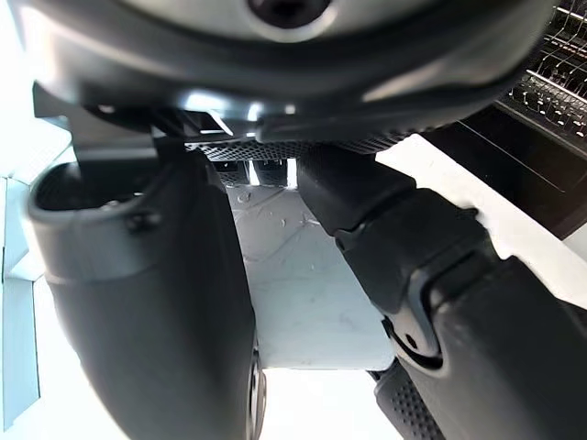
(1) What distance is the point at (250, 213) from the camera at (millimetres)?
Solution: 102 mm
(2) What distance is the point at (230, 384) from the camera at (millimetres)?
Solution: 67 mm
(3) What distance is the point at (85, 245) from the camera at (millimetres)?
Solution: 45 mm
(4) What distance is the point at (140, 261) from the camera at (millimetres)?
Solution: 48 mm
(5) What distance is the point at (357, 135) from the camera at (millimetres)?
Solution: 61 mm
